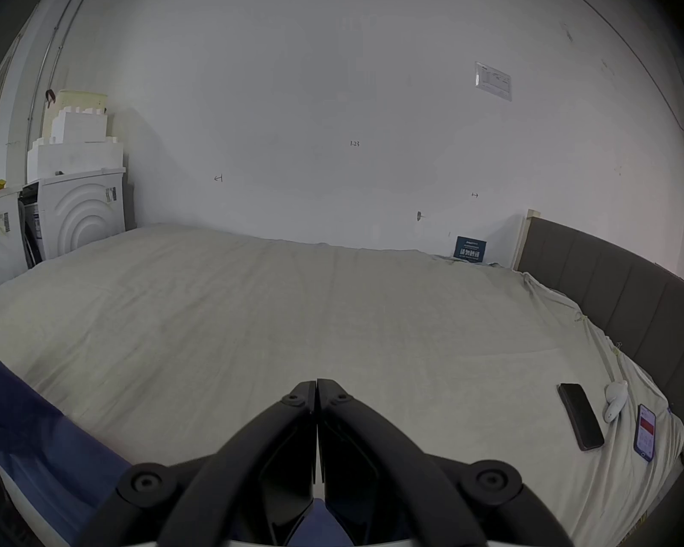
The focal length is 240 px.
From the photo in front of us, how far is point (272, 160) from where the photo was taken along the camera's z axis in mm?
1015

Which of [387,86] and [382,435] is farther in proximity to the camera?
[387,86]

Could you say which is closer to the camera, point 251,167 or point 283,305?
point 283,305

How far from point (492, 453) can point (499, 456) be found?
0.013m

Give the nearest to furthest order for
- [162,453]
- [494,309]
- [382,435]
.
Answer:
[382,435] < [162,453] < [494,309]

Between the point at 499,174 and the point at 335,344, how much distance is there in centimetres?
117.7

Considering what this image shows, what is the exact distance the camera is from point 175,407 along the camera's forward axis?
23.0 centimetres

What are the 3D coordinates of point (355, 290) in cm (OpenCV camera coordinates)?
(3.6, 4.5, 63.0)

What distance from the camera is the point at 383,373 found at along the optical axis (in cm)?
36.2

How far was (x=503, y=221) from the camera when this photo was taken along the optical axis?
3.568 ft

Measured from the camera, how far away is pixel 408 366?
38.3 centimetres

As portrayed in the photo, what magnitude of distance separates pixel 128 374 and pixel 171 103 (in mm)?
1380

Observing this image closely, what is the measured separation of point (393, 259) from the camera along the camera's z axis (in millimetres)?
940

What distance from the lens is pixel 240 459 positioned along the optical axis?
0.045 metres

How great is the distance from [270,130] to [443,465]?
121.1 cm

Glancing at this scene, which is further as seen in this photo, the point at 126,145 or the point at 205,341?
the point at 126,145

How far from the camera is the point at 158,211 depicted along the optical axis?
109.2 cm

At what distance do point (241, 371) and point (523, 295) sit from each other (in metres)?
0.899

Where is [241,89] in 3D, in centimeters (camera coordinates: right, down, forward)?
(-46.0, -88.7, 87.9)

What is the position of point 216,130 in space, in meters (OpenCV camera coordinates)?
(-0.597, -0.709, 0.952)

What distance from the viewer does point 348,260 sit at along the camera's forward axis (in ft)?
2.796

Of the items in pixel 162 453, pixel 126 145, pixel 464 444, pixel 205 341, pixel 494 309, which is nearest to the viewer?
pixel 162 453

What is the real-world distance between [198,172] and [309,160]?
1.902 feet
